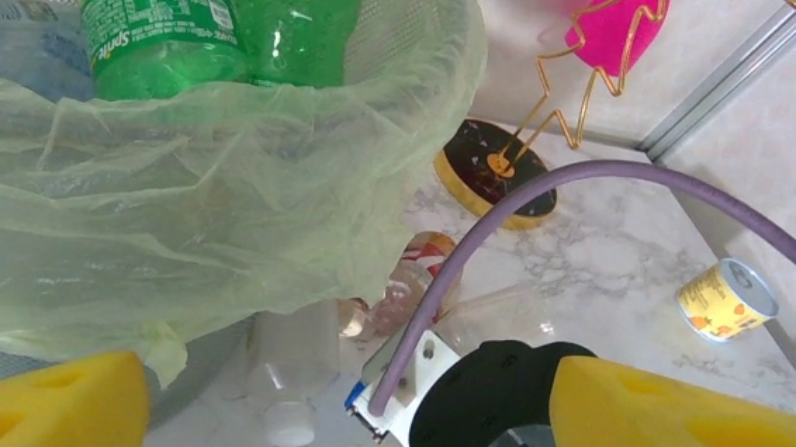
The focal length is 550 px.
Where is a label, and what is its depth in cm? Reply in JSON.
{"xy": [144, 9], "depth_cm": 19.7}
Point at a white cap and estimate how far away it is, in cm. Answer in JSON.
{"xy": [287, 420], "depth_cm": 33.4}
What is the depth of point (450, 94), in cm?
16.1
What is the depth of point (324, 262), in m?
0.124
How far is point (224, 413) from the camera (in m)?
0.360
